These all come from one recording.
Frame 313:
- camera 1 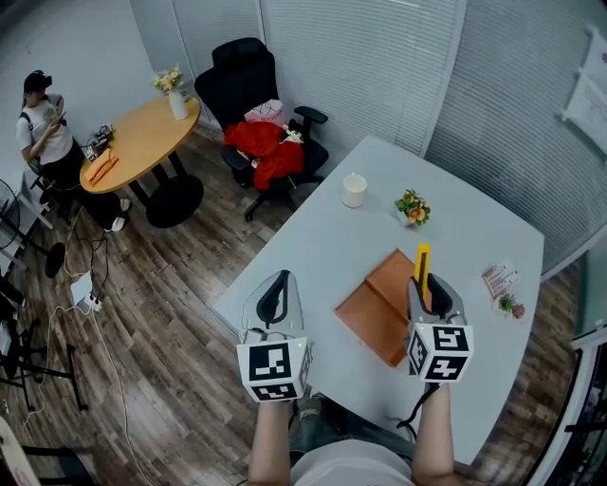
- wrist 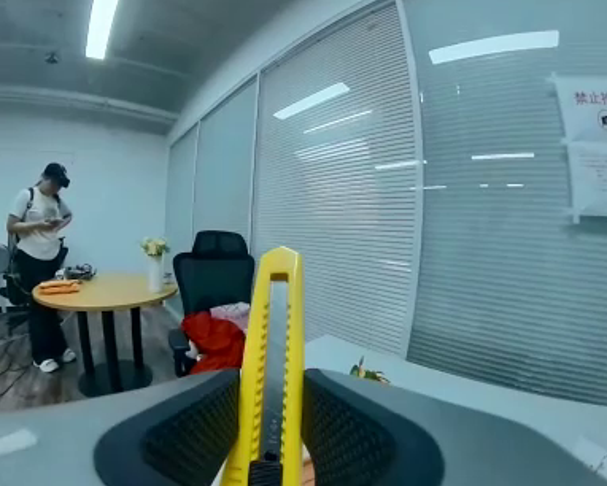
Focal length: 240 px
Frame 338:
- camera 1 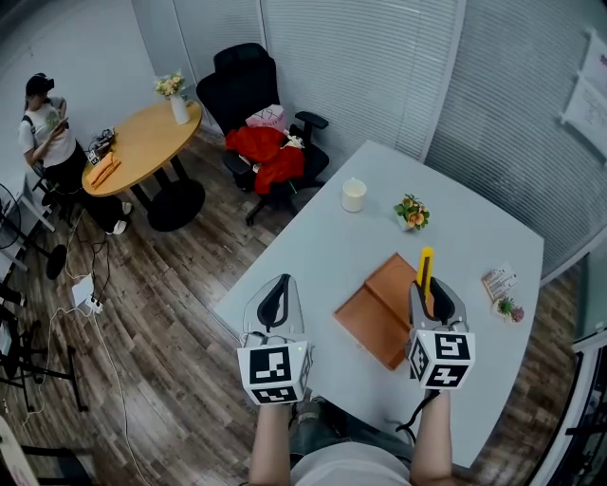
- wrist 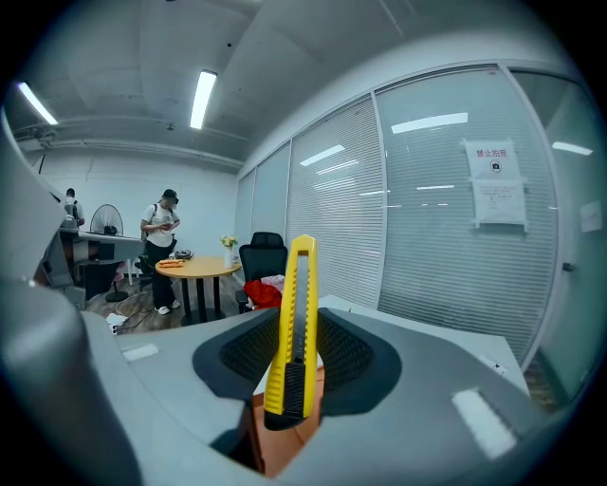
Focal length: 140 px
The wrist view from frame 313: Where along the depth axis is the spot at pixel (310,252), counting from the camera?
123 cm

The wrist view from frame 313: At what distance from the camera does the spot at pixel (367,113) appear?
102 cm

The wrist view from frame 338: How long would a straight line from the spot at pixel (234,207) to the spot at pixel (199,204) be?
80 cm

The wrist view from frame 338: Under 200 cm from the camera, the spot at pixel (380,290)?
Yes

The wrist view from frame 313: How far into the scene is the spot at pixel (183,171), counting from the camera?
252 cm

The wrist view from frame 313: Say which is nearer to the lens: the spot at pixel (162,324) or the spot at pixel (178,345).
The spot at pixel (178,345)

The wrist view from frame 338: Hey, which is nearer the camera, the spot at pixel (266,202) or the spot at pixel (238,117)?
The spot at pixel (266,202)

